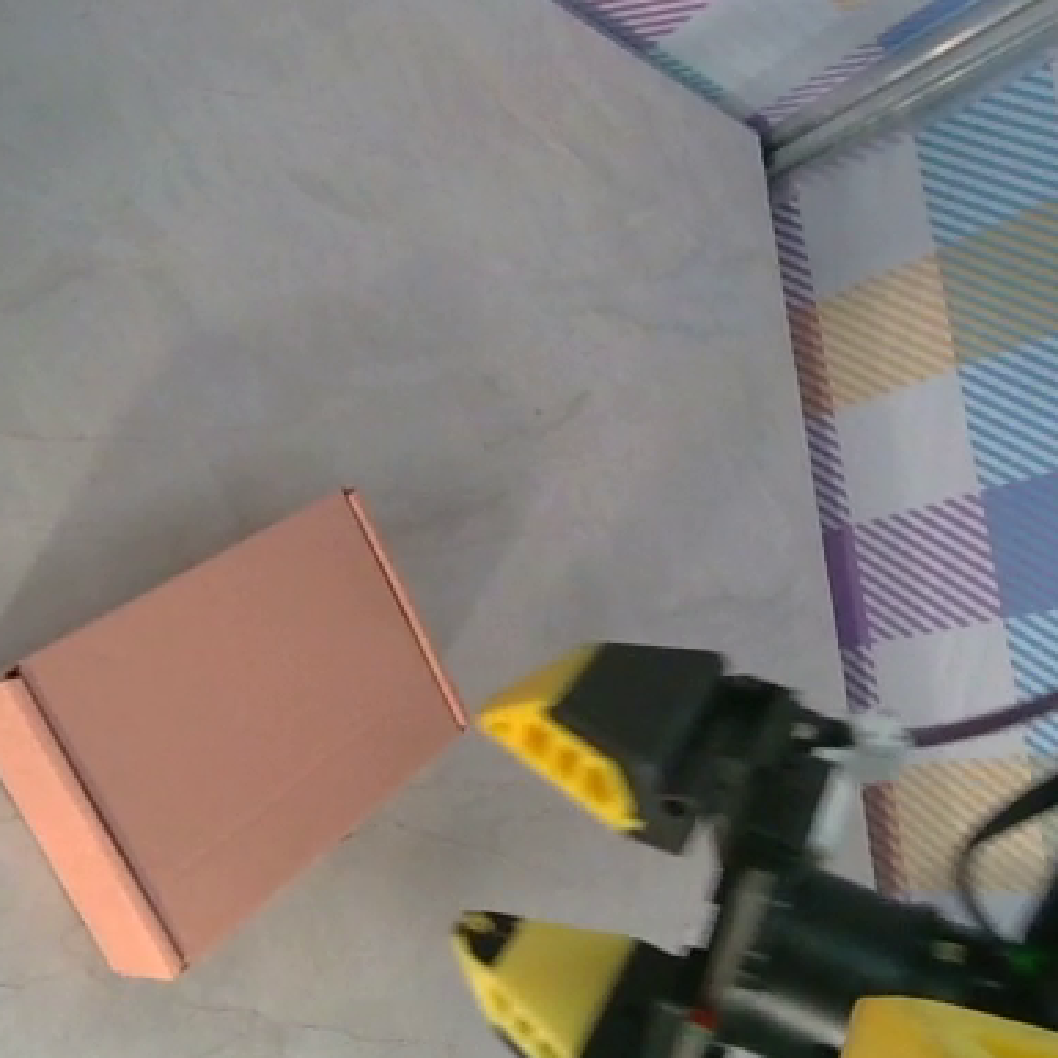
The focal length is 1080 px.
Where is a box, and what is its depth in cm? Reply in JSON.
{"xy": [193, 743], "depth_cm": 32.8}
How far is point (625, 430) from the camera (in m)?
0.58
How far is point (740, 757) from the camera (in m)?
0.28
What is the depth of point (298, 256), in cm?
45.1
